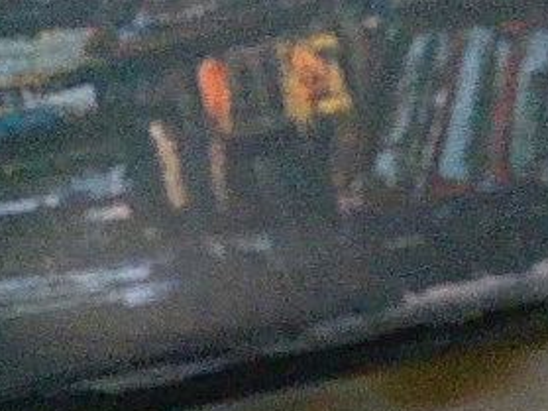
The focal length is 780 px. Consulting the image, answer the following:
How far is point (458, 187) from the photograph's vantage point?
0.114 feet

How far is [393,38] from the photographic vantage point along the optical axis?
0.127ft

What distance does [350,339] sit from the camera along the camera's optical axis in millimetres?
33

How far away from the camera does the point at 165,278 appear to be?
0.034 metres

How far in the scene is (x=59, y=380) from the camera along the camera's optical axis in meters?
0.032

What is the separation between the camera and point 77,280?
0.112 feet

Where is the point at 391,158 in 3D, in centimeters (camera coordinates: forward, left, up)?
(3.6, -0.5, 0.2)

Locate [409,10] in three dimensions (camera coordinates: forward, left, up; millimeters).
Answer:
(39, -6, 9)

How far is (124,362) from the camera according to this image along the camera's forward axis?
0.033 metres

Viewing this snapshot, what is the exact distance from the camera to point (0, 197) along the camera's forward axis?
3.6 cm
